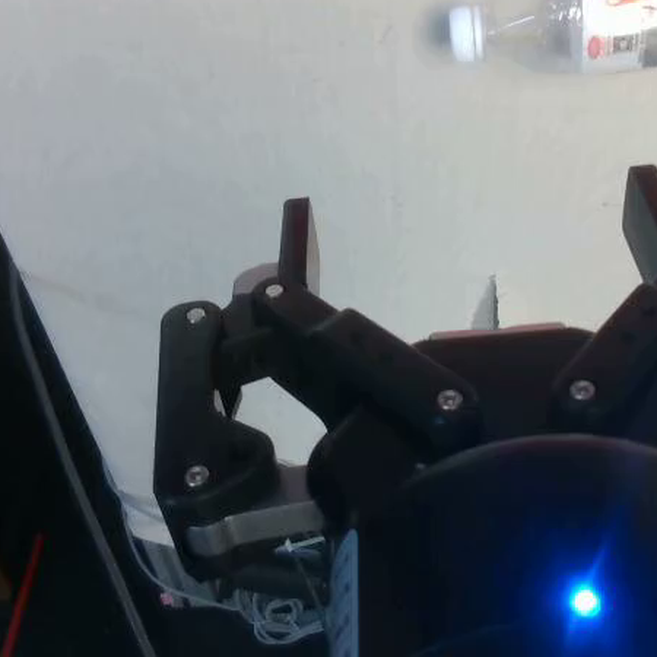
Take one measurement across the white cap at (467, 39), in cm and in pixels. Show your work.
True size ~ 3.1 cm
Opposite edges: (464, 6), (469, 61)
Size in pixels = sqrt((469 - 464)**2 + (61 - 6)**2) = 55 px
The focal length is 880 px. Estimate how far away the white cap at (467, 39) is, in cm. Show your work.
Distance from the camera = focal length * true size / size in pixels = 880 * 3.1 / 55 = 49.6 cm
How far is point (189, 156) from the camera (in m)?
0.63
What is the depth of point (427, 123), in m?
0.61
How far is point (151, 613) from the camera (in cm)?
111.0
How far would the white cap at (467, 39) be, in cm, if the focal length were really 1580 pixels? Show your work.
Distance from the camera = focal length * true size / size in pixels = 1580 * 3.1 / 55 = 89.1 cm
